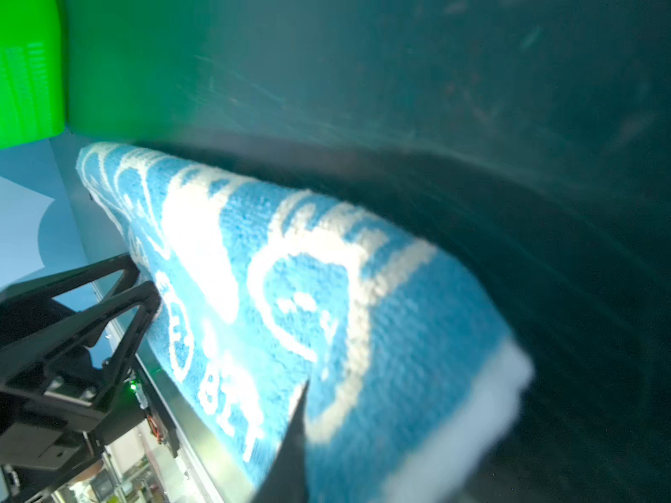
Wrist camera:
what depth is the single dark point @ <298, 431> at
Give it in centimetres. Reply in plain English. About 5.6cm.
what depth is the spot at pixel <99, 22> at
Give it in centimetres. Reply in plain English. About 15.0cm.
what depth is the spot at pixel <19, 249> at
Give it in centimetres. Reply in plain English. About 50.2cm.
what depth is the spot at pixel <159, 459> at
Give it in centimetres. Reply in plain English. About 42.0cm.
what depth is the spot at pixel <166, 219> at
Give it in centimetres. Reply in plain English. About 10.7cm.
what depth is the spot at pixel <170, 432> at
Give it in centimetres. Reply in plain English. About 39.3cm.
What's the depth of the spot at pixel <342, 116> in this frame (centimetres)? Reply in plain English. It's roughly 6.7cm from the lens.
